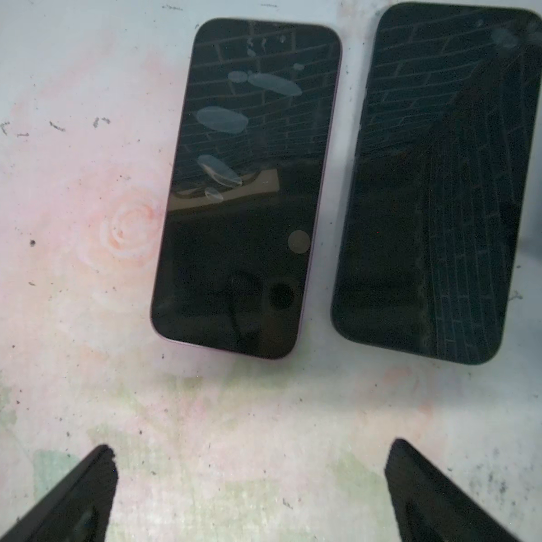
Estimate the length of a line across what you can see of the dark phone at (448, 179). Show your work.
True span ≈ 7.2 cm
Edges: (354, 165), (524, 191)
Span in pixels = √((524 - 354)² + (191 - 165)²) = 172 px
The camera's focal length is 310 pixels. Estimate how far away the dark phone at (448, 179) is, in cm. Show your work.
Depth = focal length · true span / span in pixels = 310 · 7.2 / 172 = 13.0 cm
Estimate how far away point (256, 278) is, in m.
0.141
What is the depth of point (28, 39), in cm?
16.8
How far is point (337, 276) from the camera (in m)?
0.140
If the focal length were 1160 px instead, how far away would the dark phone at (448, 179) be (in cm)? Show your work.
Depth = focal length · true span / span in pixels = 1160 · 7.2 / 172 = 48.6 cm
